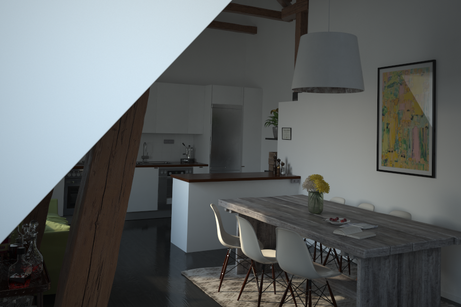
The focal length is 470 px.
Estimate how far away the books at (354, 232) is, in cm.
355.8
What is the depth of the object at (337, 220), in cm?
400.6
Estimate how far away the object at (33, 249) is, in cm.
270.7
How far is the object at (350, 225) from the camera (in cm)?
384.4
